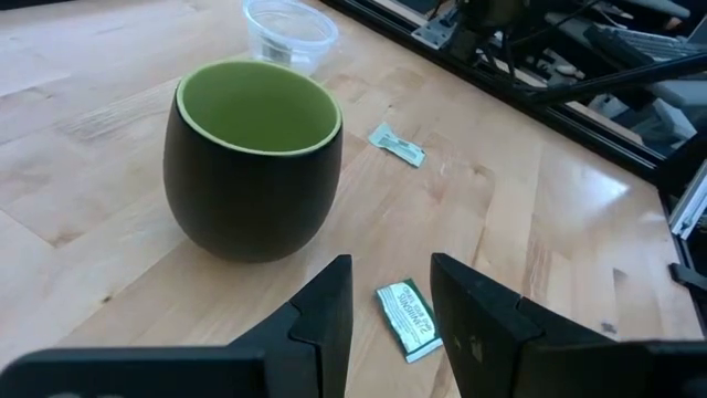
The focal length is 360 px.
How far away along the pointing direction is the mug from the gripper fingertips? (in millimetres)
approx. 65 millimetres
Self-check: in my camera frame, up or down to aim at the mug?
up
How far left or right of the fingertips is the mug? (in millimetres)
left: 56 millimetres
